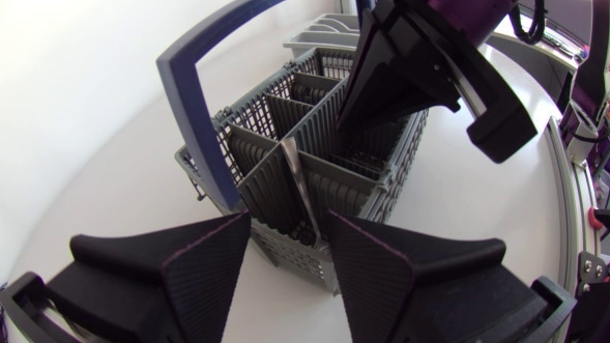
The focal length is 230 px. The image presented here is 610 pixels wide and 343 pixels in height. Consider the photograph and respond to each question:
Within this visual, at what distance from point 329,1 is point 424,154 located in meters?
1.21

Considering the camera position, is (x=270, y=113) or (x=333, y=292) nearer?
(x=333, y=292)

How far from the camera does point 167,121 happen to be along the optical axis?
43.1 centimetres

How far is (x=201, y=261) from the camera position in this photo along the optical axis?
65 mm

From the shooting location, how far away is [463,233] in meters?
0.21

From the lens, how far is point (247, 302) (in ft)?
0.65

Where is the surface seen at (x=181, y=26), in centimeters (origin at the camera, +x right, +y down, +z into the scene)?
(-34.3, -40.7, 50.2)

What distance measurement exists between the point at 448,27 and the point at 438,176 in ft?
0.76

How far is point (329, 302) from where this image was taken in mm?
192

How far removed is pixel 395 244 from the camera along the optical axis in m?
0.07

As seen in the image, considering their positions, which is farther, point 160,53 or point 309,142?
point 160,53

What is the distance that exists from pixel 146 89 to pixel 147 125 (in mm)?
144

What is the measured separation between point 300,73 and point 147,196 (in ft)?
0.94

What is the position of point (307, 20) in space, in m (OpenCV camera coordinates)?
(0.022, -0.728, 0.968)

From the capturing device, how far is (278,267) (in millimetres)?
221

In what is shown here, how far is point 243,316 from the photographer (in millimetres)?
190
